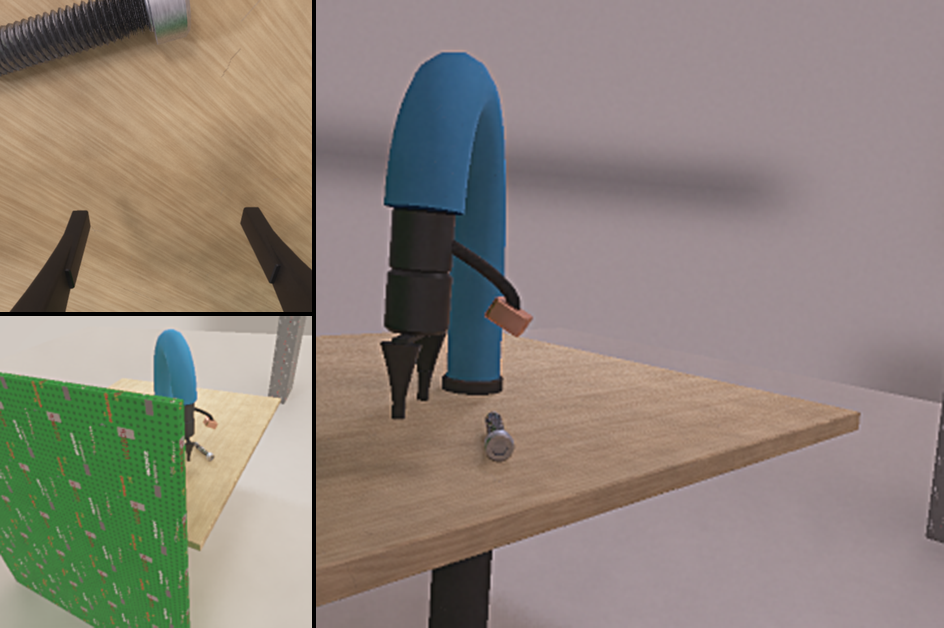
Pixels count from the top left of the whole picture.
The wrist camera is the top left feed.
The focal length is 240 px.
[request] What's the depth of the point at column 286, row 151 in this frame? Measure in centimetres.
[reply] The depth is 16.3 cm.
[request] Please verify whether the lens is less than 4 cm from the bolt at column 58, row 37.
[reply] No.
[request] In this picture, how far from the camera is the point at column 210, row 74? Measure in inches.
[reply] I'd estimate 5.4 in.
